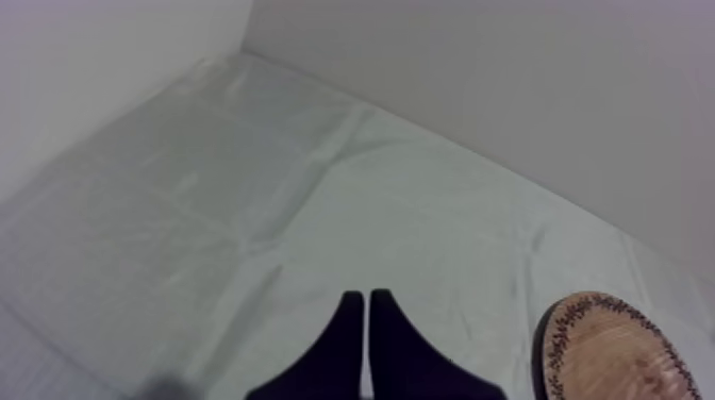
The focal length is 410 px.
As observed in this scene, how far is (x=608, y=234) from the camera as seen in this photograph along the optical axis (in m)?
0.62

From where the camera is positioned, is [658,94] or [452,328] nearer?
[452,328]

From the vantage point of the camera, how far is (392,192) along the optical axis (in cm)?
50.5

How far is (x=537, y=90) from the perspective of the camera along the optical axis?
59.5 cm

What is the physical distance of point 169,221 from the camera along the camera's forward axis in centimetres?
36.2

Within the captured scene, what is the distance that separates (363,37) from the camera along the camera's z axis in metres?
0.63

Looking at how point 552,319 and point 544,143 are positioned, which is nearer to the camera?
point 552,319

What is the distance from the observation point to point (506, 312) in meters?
0.40

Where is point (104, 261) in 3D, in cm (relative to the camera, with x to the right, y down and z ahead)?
(-21.7, 5.0, 30.4)

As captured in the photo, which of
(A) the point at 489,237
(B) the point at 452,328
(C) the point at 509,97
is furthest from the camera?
(C) the point at 509,97

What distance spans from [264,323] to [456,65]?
1.606 feet

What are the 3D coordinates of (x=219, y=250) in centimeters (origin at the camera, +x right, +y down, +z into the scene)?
(-12.4, 4.3, 35.6)

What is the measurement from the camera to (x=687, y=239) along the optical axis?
24.64 inches

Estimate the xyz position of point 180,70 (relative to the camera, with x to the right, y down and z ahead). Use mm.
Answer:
(-263, -197, 550)

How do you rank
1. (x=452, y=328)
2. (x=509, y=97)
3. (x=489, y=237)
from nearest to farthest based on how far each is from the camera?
(x=452, y=328) < (x=489, y=237) < (x=509, y=97)

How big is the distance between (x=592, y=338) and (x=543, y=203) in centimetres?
26.8

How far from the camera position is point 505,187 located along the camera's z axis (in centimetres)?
60.7

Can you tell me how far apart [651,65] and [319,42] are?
561 mm

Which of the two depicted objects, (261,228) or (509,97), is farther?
(509,97)

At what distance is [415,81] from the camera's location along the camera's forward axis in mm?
639

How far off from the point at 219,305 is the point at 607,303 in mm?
456

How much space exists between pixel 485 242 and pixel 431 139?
218 millimetres

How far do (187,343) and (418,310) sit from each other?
208 millimetres
